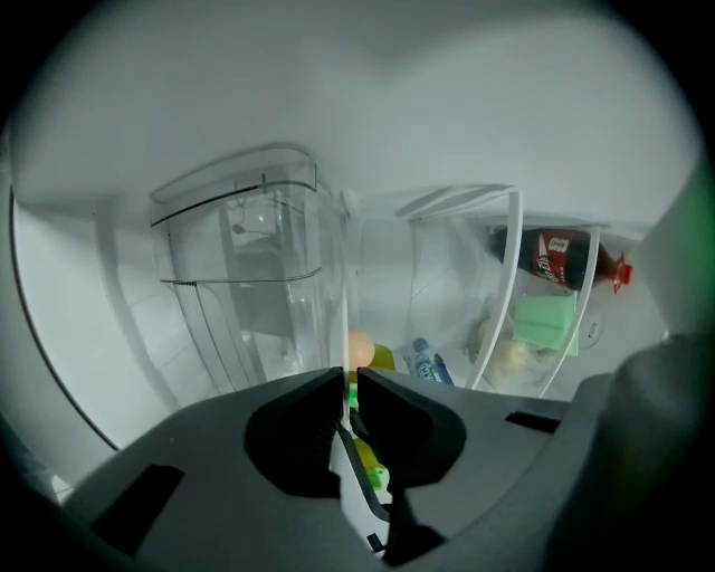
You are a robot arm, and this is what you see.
How far is point [434, 392] from where the picture was taken?
A. 6.8 centimetres
B. 4.2 centimetres
A

What's the depth to point [269, 218]?
A. 16.4 centimetres
B. 8.7 centimetres
B

Given point [366, 156] and point [244, 152], return the one farther from the camera.
A. point [244, 152]
B. point [366, 156]
B

How far back from the lens is point [432, 359]?
A. 35.9 centimetres
B. 22.1 centimetres
C. 13.5 centimetres
A

What's the camera-distance offset of point [364, 236] beyond point [466, 171]?
A. 28.5 centimetres
B. 18.7 centimetres
A

